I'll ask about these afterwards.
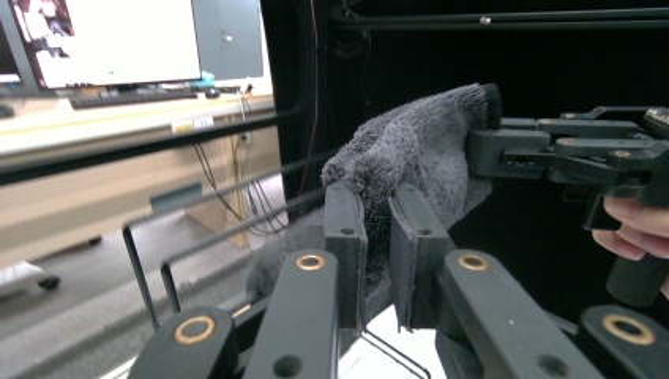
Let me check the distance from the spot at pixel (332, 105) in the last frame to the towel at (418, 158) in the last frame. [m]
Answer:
1.26 meters
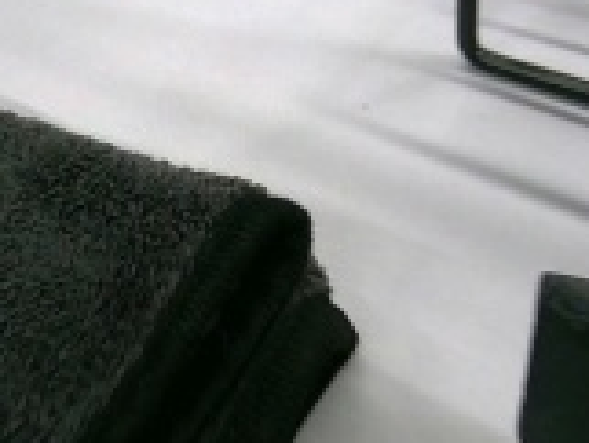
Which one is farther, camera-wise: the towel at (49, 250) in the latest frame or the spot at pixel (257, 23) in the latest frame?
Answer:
The spot at pixel (257, 23) in the latest frame
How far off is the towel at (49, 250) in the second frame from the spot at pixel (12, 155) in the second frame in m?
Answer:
0.03 meters
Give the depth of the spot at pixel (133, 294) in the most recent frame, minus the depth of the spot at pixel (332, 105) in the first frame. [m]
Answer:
-1.24 meters
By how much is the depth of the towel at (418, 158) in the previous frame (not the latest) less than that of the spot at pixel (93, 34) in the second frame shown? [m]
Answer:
0.06 meters
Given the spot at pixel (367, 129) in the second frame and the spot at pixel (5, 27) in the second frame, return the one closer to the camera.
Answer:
The spot at pixel (367, 129) in the second frame
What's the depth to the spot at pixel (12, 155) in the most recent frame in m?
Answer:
0.15 meters
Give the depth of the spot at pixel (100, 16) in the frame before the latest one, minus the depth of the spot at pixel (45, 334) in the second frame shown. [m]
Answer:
1.16 meters
